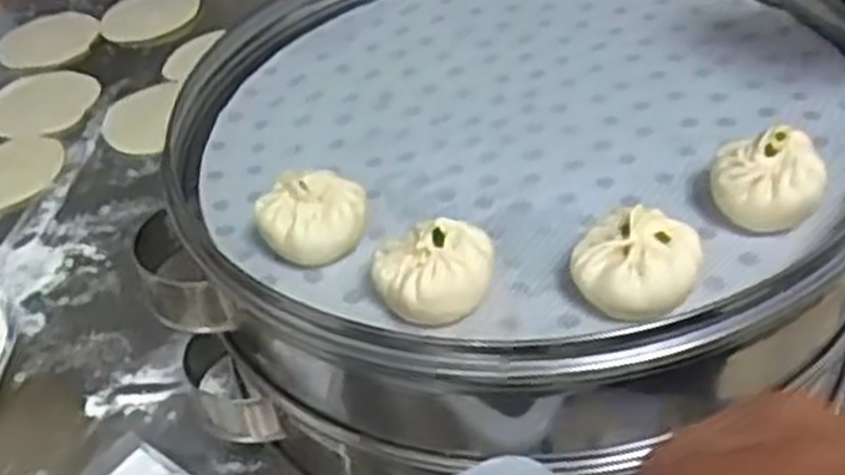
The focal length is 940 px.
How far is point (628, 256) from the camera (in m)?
0.502
